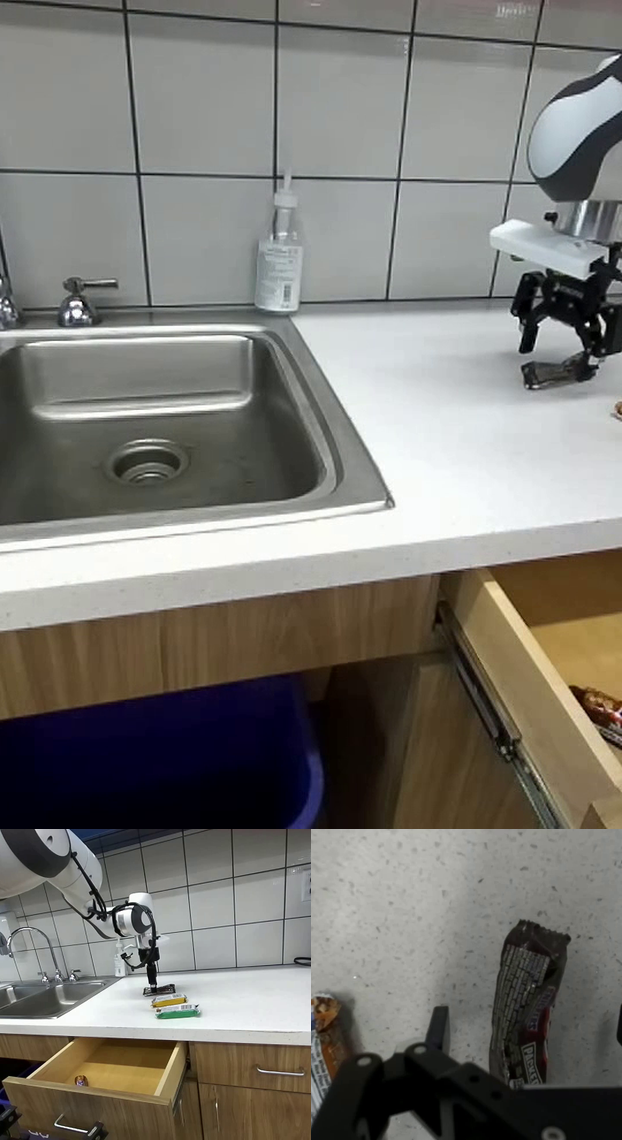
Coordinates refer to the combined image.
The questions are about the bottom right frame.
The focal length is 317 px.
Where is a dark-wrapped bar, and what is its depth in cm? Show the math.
Pixel: (523, 999)
Edge pixels: (494, 999), (551, 1009)
Size in the image = √((551 - 494)² + (1009 - 999)²) = 58 px
Actual size ≈ 2.7 cm
Depth = focal length · actual size / size in the image = 317 · 2.7 / 58 = 14.8 cm
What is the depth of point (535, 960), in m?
0.135
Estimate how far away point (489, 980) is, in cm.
16.9
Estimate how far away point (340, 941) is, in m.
0.160
